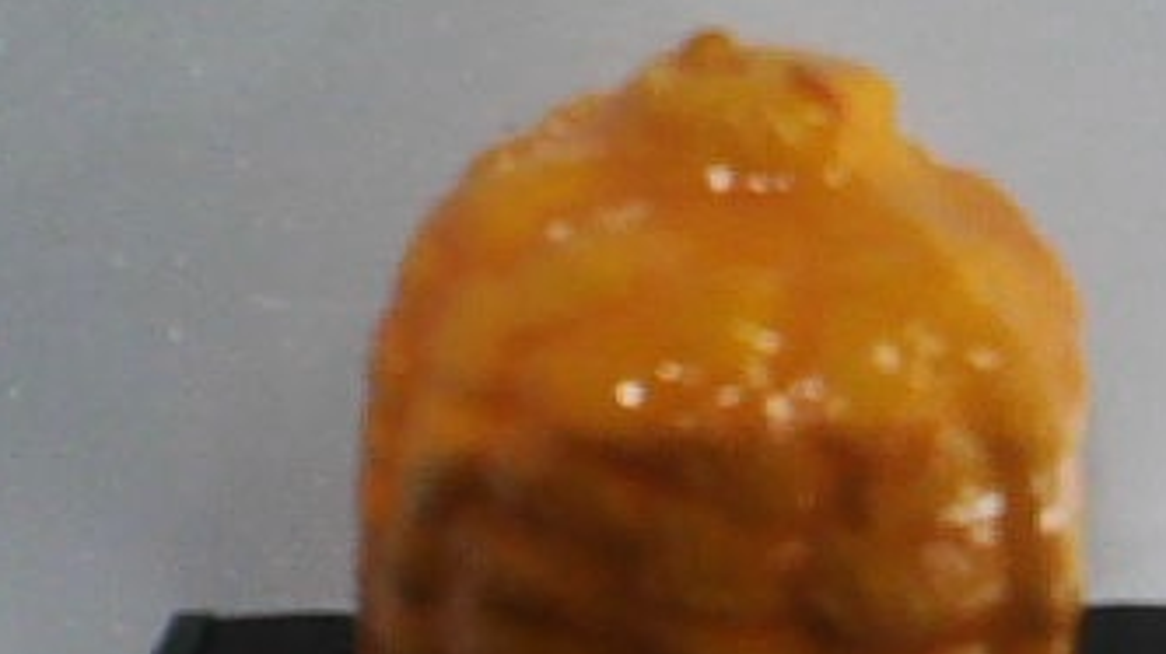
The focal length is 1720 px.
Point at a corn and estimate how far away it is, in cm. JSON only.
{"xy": [726, 421], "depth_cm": 8.6}
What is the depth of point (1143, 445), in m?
0.130
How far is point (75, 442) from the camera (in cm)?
12.9
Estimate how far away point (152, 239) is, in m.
0.125
